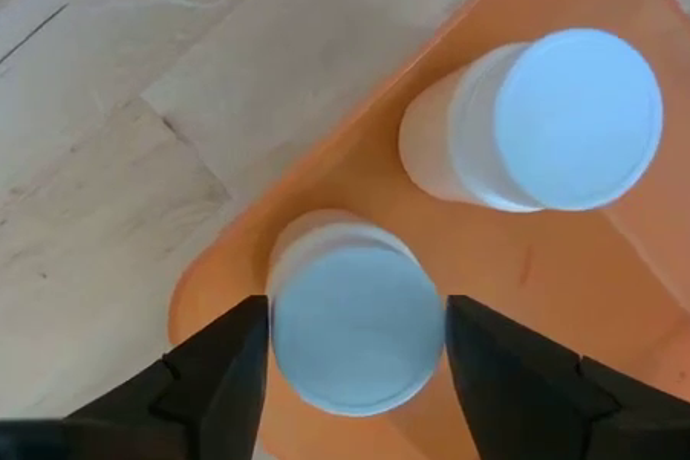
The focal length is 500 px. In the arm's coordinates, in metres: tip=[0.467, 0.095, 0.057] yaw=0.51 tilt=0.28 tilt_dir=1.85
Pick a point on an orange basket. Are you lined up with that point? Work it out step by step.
Orange basket: at (631, 272)
Where the gripper would land: (369, 323)
Error right in the picture ≈ 0.107 m
Error up in the picture ≈ 0.001 m
Picture right, in the arm's axes = (cos(yaw), sin(yaw)) = (cos(0.51), sin(0.51)) = (0.873, 0.488)
Picture up, in the arm's axes = (-sin(yaw), cos(yaw)) = (-0.488, 0.873)
Move = error right · picture right + error up · picture up = 0.107 · (0.873, 0.488) + 0.001 · (-0.488, 0.873) = (0.093, 0.053) m
New position = tip + move = (0.467, 0.095) + (0.093, 0.053) = (0.560, 0.148) m
Length of the move = √(0.093² + 0.053²) = 0.107 m
Lined up (within 0.02 m)? 0.107 ≥ 0.02, so no
